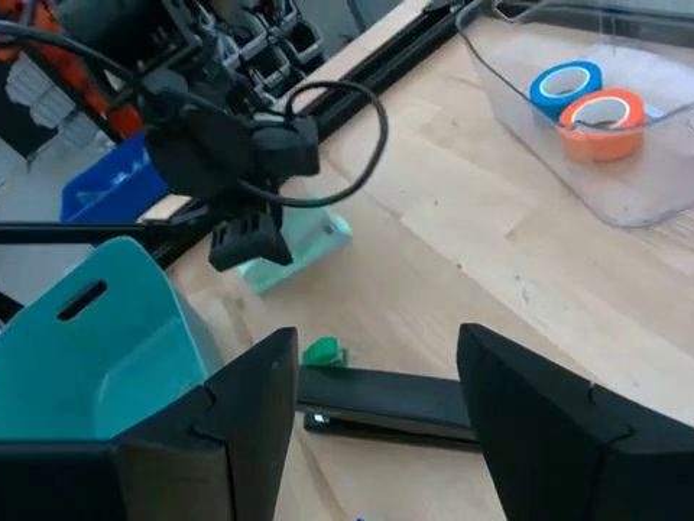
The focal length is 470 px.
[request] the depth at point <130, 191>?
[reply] 214.5 centimeters
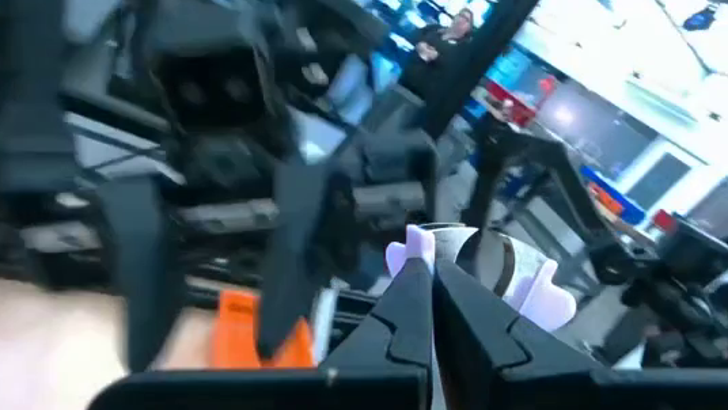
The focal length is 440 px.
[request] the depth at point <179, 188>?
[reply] 20.0 centimeters
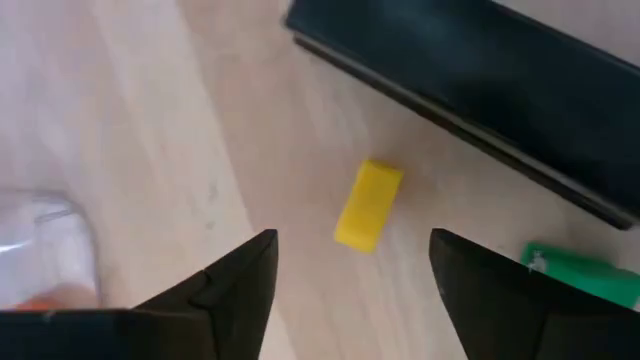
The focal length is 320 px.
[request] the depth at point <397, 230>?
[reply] 15.4 centimeters
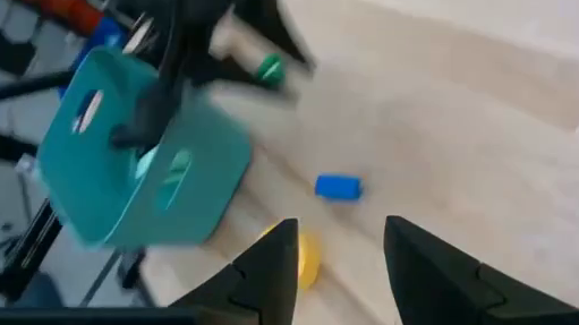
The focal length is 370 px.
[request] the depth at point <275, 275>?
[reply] 7.0 centimeters
